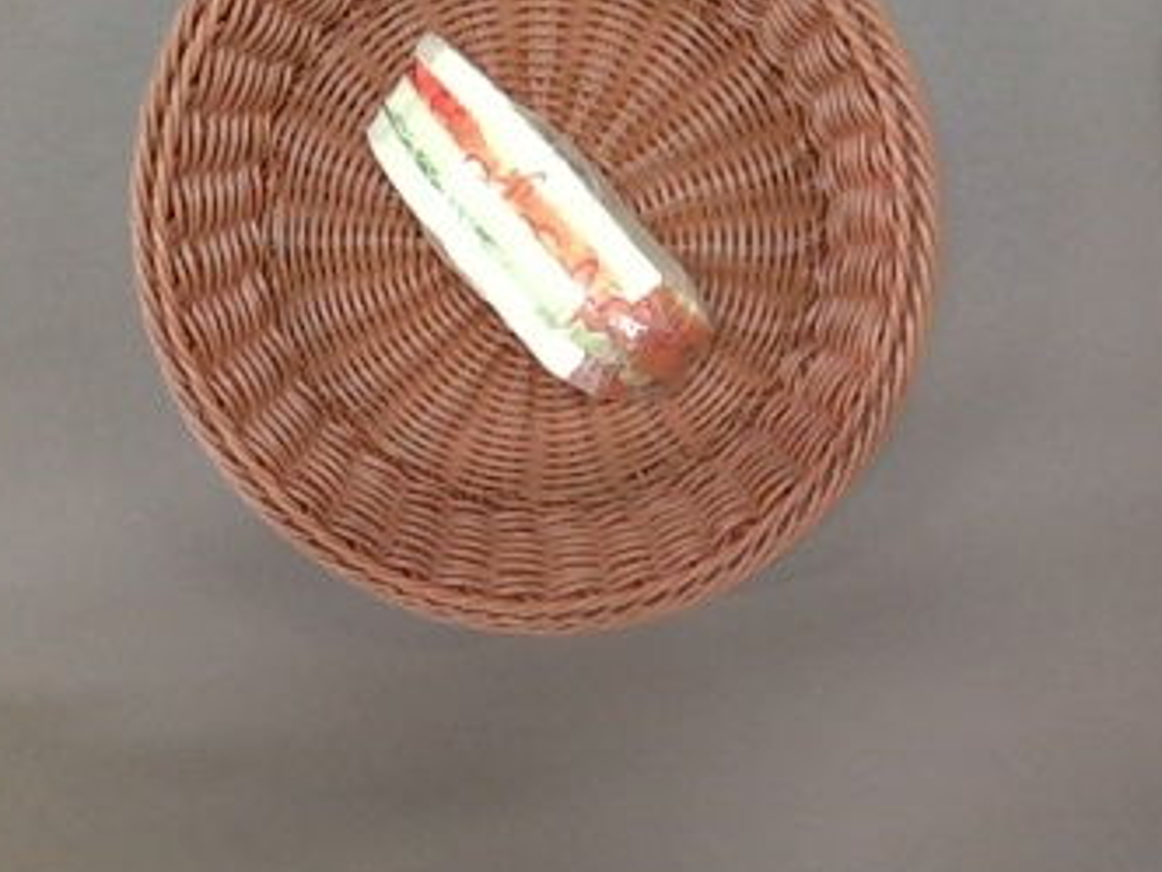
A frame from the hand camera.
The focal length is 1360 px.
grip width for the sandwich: 0.053 metres
